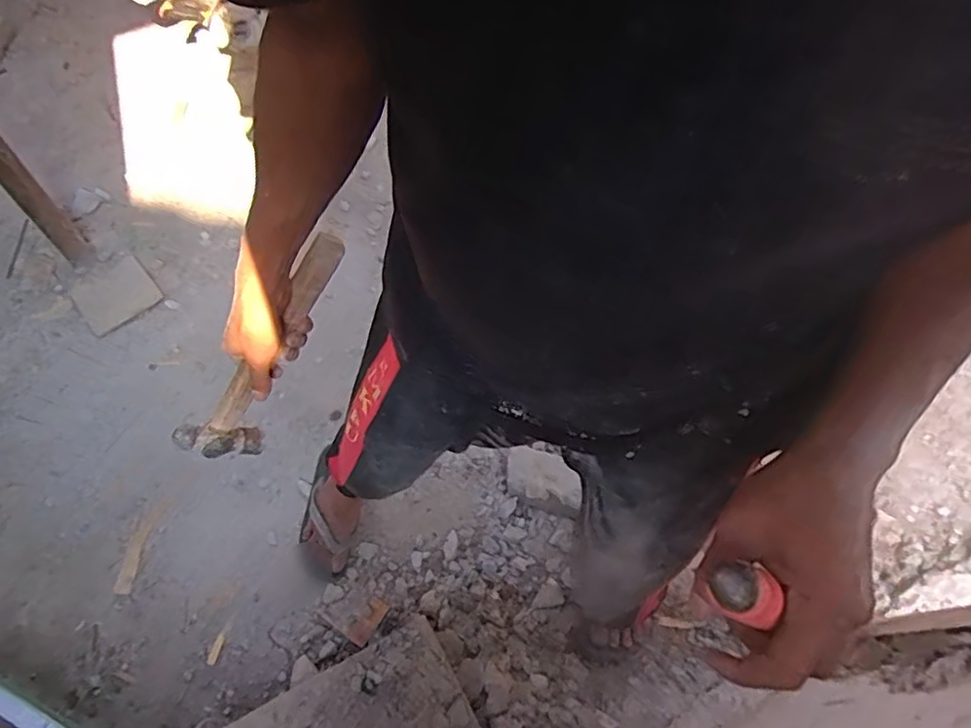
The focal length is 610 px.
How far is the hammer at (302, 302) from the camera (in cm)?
63.8
